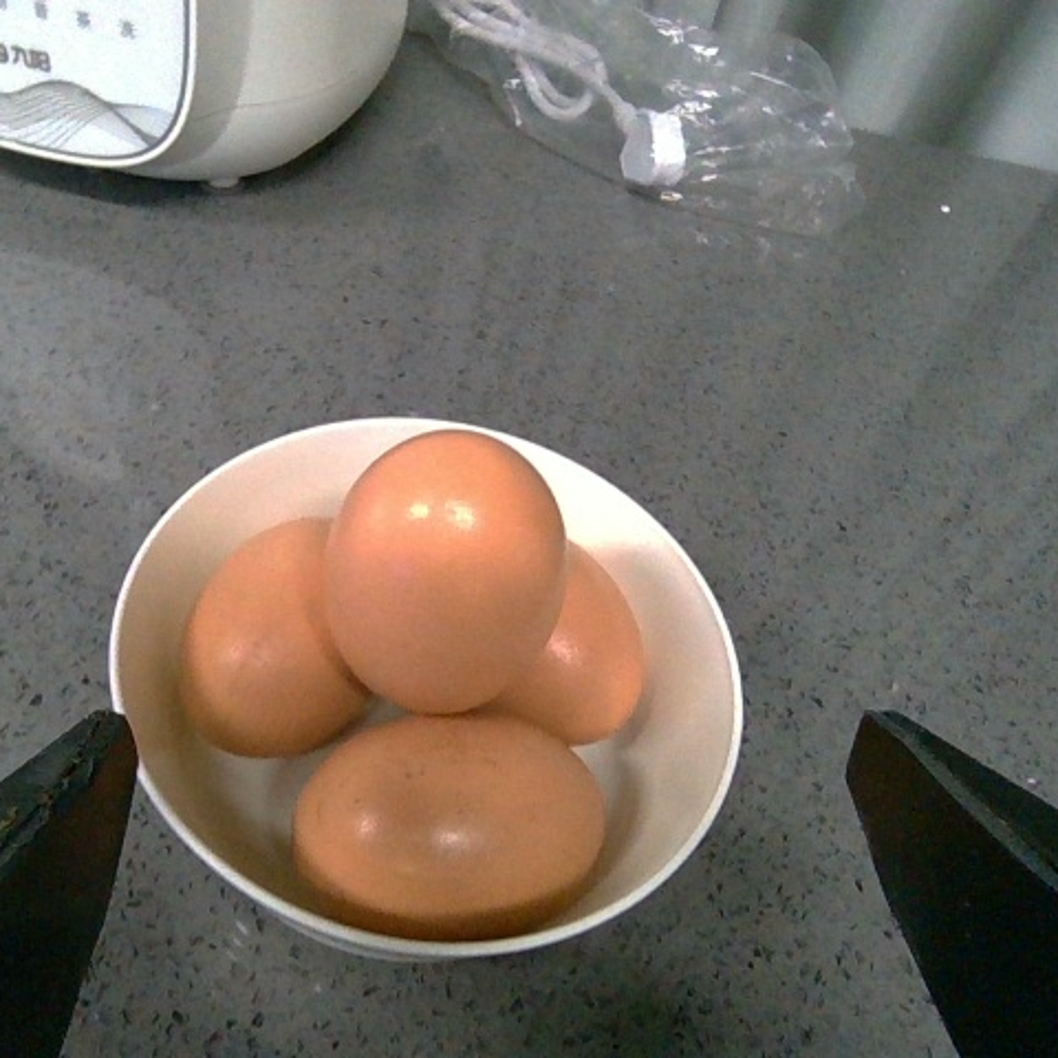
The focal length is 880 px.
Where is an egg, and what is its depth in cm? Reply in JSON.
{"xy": [441, 827], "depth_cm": 14.0}
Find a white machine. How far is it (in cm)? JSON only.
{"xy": [177, 89], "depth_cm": 28.6}
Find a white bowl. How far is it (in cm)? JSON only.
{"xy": [662, 770], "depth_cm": 16.9}
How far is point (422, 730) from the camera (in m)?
0.153
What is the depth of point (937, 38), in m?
0.466
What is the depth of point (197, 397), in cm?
26.9
